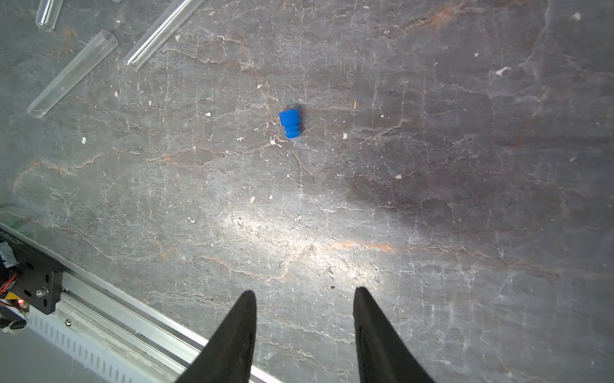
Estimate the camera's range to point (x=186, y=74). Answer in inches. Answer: about 8.3 in
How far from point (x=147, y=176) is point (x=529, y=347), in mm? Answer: about 372 mm
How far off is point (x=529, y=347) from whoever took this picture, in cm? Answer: about 16.3 cm
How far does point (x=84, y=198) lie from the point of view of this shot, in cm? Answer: about 26.4 cm
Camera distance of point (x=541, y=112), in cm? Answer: about 14.8 cm
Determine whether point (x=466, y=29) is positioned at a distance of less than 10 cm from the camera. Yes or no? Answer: no
